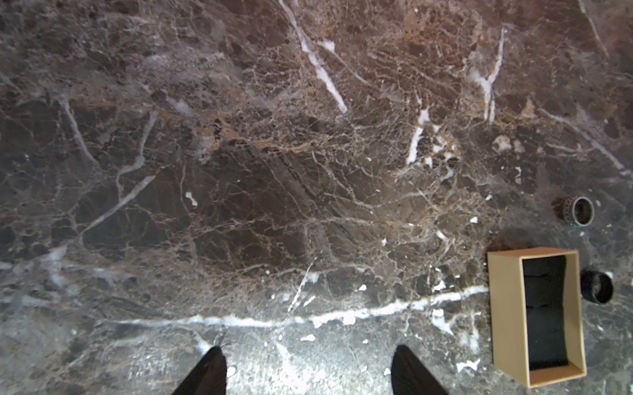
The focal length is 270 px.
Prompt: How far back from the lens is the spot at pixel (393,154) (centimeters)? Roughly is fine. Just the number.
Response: 19

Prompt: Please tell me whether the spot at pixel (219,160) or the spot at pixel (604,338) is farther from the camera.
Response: spot at pixel (604,338)

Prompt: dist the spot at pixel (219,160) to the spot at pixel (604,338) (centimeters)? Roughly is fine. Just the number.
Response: 32

